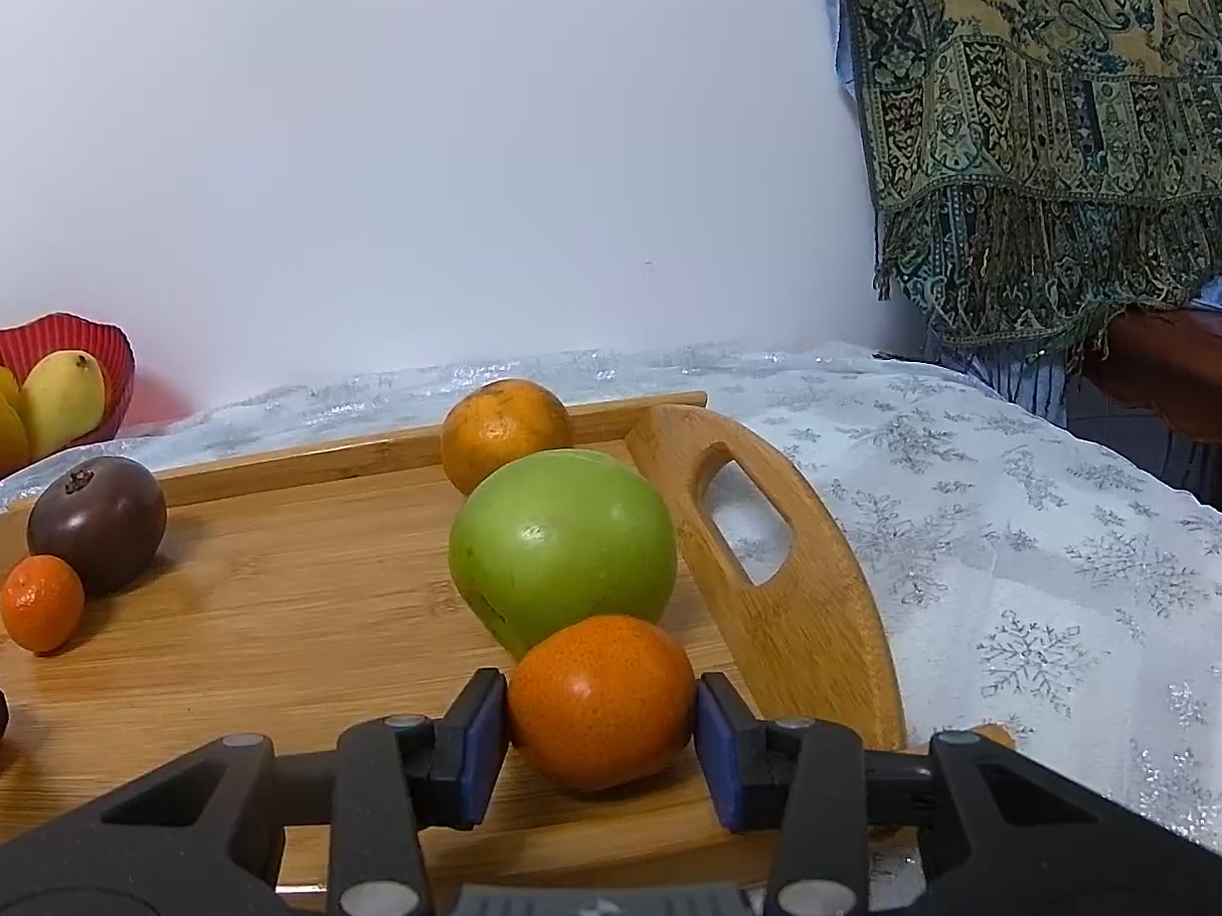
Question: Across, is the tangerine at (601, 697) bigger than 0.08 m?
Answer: No

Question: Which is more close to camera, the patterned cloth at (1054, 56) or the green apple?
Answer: The green apple, I think.

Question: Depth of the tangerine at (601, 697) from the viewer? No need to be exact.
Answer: The tangerine at (601, 697) sits about 0.13 m away.

